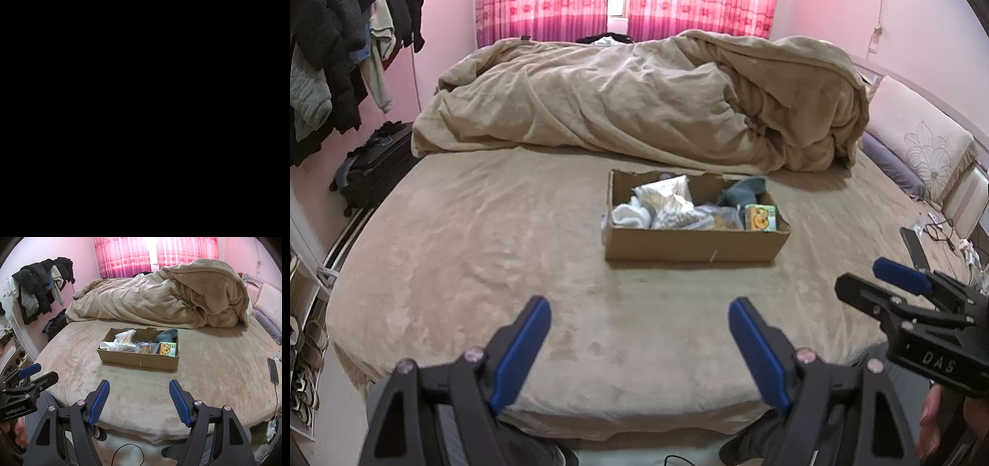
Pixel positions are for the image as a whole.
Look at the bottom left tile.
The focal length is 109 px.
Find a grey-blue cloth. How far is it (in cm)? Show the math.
Location: (167, 335)
Opposite edges: (156, 336), (177, 335)
Apparent size = √((177 − 156)² + (336 − 335)²) = 21 px
Physical size ≈ 7.3 cm
Depth = focal length × physical size ÷ apparent size = 109 × 7.3 ÷ 21 = 37.9 cm
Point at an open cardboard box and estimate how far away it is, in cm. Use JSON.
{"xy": [139, 362], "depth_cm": 33.0}
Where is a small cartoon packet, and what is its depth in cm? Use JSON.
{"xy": [168, 349], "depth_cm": 31.2}
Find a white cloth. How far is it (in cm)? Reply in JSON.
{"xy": [107, 345], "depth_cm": 34.0}
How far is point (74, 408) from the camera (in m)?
0.066
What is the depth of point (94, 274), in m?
2.152
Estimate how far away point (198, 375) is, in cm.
30.4
